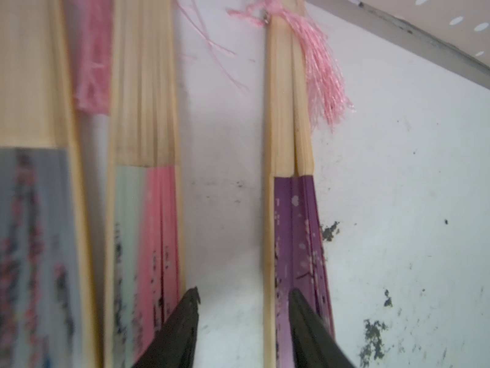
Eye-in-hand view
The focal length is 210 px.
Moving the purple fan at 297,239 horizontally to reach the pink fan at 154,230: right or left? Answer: left
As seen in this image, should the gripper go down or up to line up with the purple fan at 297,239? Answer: up
